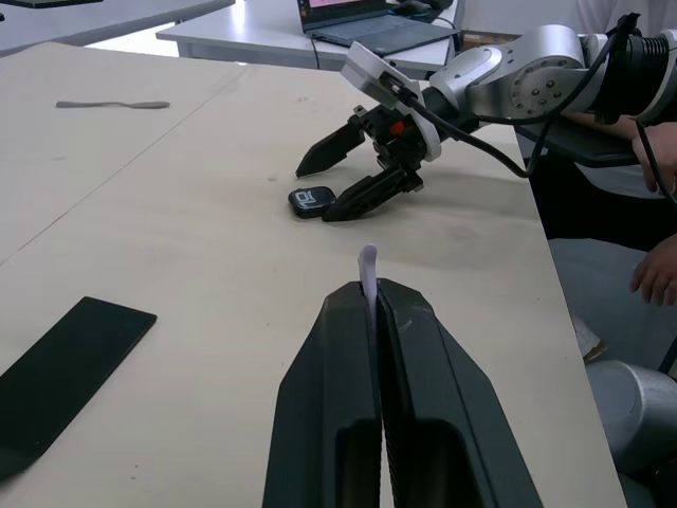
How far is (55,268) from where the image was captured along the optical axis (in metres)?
0.300

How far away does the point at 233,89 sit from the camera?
23.65 inches

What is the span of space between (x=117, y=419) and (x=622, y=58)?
41.2 cm

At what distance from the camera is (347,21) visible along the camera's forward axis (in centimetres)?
102.2

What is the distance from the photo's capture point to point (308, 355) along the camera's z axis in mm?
72

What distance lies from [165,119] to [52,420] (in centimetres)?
39.7

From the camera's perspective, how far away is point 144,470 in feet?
0.636

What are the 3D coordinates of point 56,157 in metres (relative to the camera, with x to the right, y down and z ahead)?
(-0.287, -0.101, 0.427)

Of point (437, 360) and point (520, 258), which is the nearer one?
point (437, 360)

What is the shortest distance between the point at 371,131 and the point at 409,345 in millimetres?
303

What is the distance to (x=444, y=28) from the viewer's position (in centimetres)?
104.1

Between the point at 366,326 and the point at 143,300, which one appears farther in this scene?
the point at 143,300

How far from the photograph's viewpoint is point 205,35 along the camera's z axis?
3.270 feet

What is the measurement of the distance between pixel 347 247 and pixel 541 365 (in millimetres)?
158

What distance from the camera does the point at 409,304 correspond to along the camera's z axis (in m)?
0.079

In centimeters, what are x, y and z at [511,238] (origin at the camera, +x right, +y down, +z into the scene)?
(14.8, -1.3, 34.1)

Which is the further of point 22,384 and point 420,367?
point 22,384
